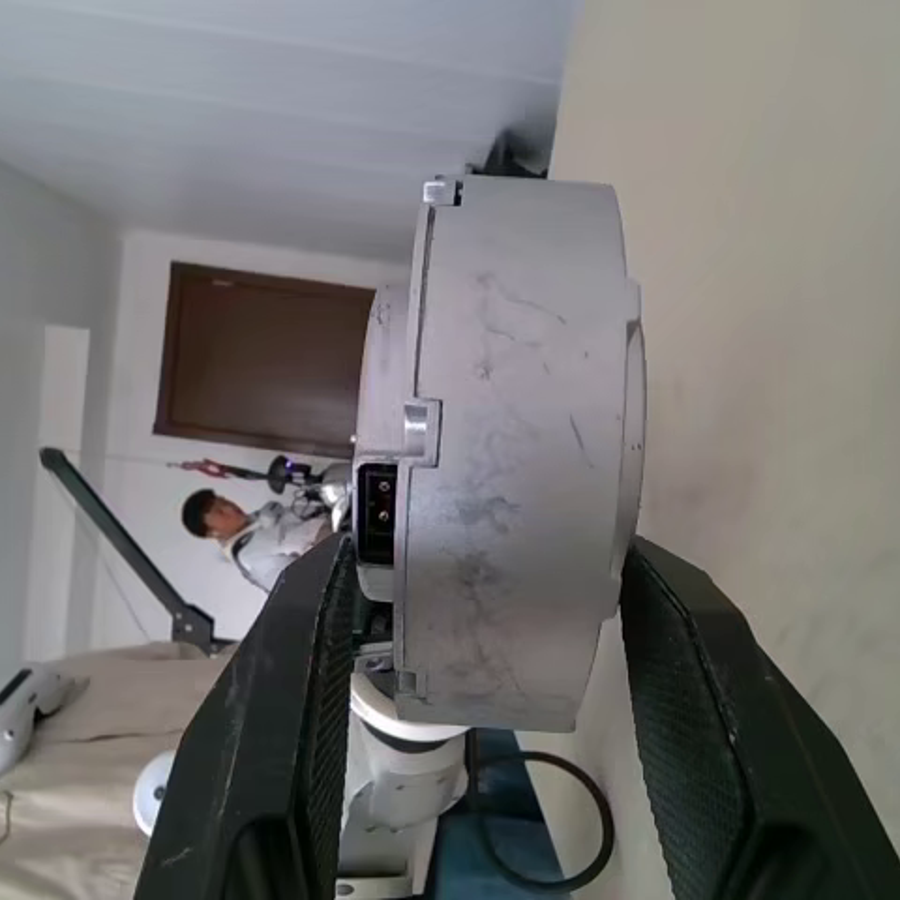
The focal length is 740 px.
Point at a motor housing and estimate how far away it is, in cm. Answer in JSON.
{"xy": [509, 527], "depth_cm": 8.4}
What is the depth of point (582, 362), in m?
0.08
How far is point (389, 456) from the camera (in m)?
0.09
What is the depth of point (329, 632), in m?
0.08
